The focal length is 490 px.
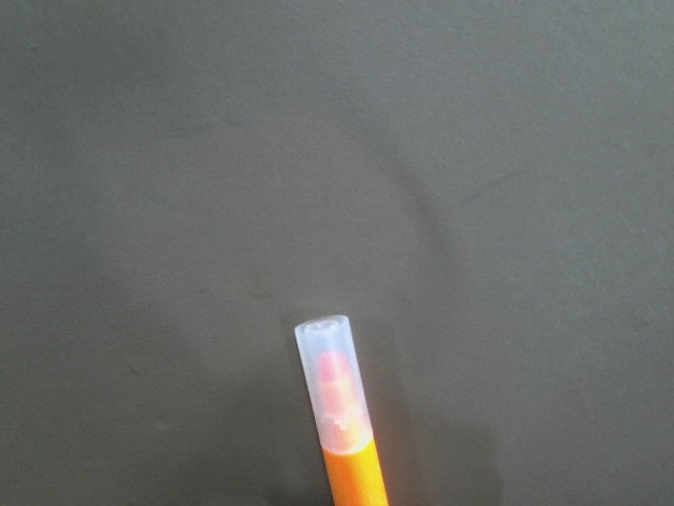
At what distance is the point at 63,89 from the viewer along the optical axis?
0.138 metres

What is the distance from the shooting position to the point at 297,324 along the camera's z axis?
5.75 inches

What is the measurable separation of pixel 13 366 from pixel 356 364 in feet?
0.340

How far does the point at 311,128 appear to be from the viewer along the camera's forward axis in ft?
0.456

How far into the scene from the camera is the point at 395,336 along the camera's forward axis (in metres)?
0.146

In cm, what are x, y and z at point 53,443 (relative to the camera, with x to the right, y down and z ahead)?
(-8.7, 5.8, 15.0)

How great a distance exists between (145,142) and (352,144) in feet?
0.193

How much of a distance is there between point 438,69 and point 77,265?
0.118m

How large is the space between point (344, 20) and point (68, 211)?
3.76 inches

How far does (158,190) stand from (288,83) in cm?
4.8

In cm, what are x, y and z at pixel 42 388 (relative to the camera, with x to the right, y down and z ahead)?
(-8.9, 4.0, 14.8)

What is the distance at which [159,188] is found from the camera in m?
0.141

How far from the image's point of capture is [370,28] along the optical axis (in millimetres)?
136

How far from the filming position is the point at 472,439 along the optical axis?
0.150 m

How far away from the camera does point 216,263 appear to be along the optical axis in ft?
0.471

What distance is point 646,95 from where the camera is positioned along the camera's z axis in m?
0.137

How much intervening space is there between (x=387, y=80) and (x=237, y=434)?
0.373ft

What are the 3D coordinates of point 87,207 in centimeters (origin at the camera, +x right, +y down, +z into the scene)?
(-7.2, -1.4, 14.2)
